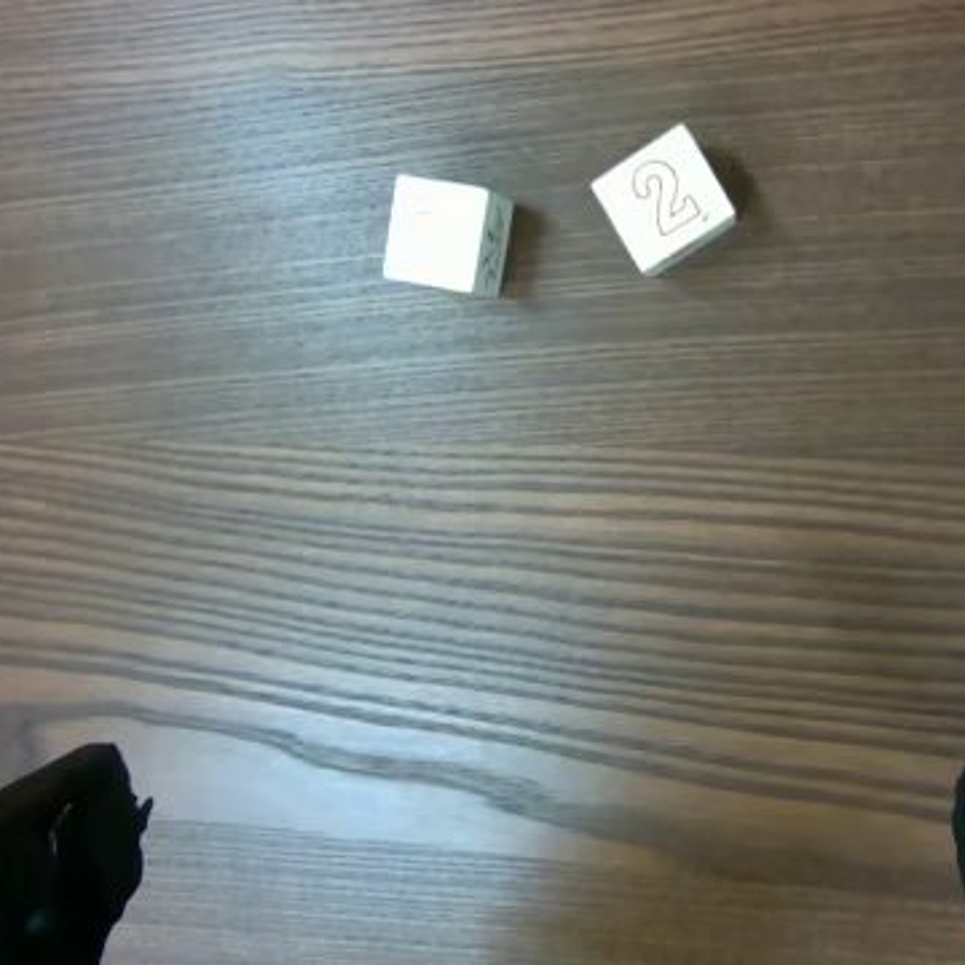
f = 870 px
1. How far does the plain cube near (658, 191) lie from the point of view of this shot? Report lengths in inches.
~9.4 inches
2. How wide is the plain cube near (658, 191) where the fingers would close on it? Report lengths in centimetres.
~2.9 centimetres
